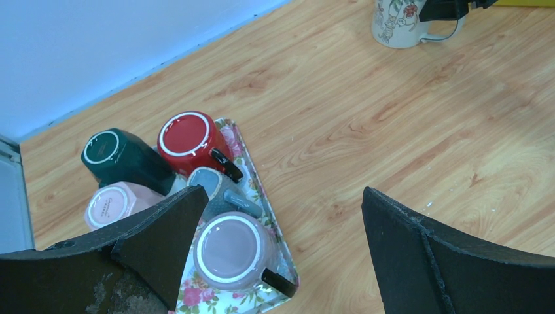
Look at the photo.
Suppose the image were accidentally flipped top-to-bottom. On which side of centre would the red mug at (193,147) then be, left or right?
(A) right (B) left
(B) left
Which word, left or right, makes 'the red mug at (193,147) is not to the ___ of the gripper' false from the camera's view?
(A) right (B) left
(B) left
